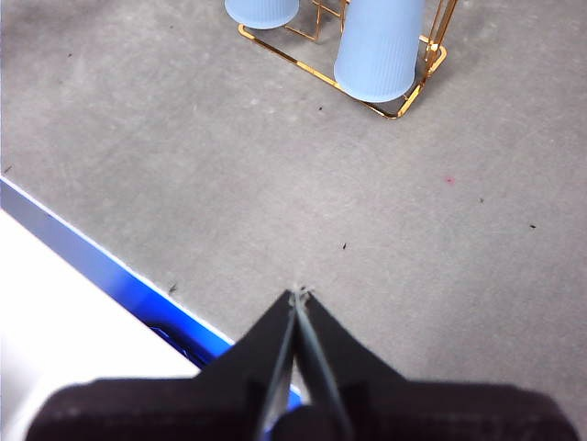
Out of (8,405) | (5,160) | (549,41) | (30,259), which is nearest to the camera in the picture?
(8,405)

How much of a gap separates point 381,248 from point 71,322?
28.3 cm

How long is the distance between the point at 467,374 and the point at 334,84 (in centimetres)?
32.4

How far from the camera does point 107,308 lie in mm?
366

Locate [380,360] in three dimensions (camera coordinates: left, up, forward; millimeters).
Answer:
(-17, -30, 89)

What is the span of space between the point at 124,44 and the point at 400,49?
0.326 metres

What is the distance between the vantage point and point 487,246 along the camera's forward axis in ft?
1.295

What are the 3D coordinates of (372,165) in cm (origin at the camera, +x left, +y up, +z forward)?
(-7.5, 5.6, 43.0)

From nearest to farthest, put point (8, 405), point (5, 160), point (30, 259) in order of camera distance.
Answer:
point (8, 405)
point (30, 259)
point (5, 160)

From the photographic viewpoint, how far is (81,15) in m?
0.508

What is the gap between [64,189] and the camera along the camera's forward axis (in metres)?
0.410

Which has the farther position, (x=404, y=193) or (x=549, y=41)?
(x=549, y=41)

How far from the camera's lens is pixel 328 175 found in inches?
16.74

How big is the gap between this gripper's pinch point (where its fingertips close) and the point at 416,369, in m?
0.257

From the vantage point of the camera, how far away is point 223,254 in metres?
0.388

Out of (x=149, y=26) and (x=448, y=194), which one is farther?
(x=149, y=26)

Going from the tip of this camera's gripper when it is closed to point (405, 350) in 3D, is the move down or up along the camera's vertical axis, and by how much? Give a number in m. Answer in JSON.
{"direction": "down", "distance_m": 0.087}

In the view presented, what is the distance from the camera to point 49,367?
1.131ft

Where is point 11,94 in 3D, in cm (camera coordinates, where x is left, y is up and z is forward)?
(31.9, 13.8, 45.6)

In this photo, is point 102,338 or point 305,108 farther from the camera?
point 305,108

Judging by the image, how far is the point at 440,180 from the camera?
424 millimetres

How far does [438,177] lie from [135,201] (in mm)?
306

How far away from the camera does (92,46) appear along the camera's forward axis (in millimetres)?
487

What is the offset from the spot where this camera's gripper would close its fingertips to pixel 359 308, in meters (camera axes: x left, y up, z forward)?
(-0.053, -0.054, 0.236)

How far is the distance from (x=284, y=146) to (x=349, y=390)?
386mm

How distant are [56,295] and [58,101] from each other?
0.719ft

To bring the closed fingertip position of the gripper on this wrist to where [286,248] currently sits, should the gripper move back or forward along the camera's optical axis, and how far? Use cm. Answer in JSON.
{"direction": "forward", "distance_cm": 25.8}
